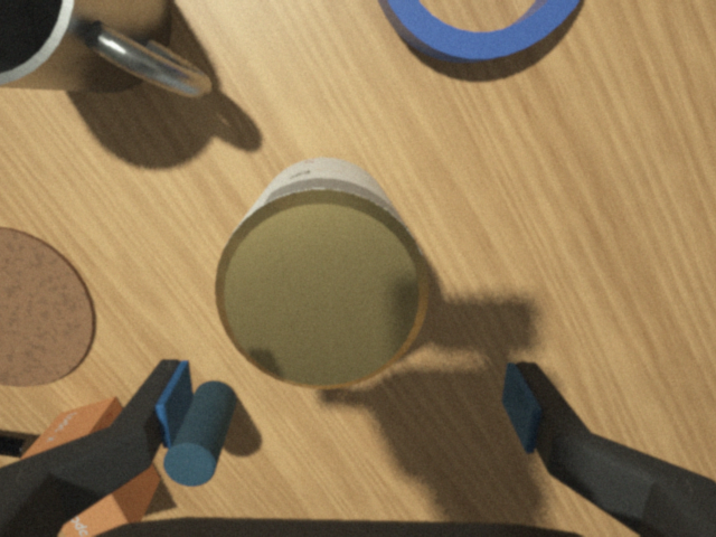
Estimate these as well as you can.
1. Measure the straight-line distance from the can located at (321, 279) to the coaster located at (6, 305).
22cm
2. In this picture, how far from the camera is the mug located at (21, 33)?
22cm
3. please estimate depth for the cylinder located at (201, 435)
25cm
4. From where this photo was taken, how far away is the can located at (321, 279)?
17cm
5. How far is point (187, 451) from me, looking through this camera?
24cm
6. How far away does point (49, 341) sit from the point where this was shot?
28cm
